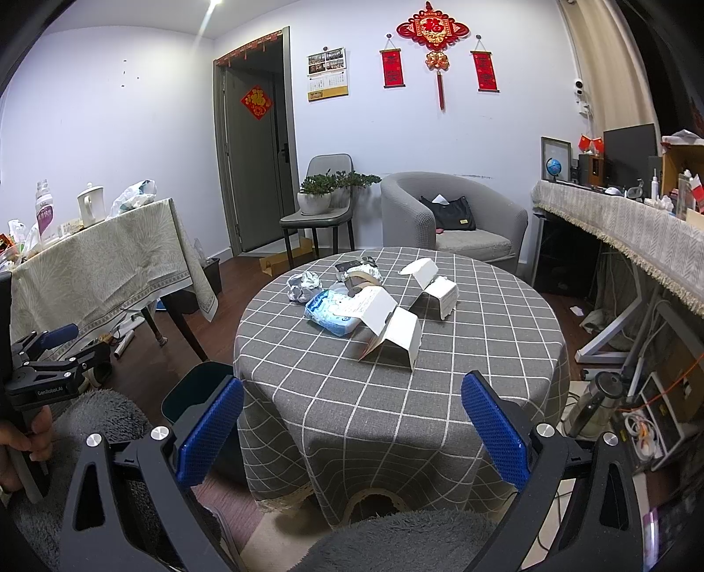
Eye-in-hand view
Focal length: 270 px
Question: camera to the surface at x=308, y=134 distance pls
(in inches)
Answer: Somewhere near 69.4 in.

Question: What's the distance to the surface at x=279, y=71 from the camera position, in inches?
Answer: Looks like 86.0 in.

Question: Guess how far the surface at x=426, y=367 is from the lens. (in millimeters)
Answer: Close to 269 mm.

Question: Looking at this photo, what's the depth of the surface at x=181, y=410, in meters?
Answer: 0.571 m or so.

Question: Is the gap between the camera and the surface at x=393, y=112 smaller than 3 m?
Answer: yep

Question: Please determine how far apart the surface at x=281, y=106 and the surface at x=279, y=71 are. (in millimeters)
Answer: I'd say 465 mm.

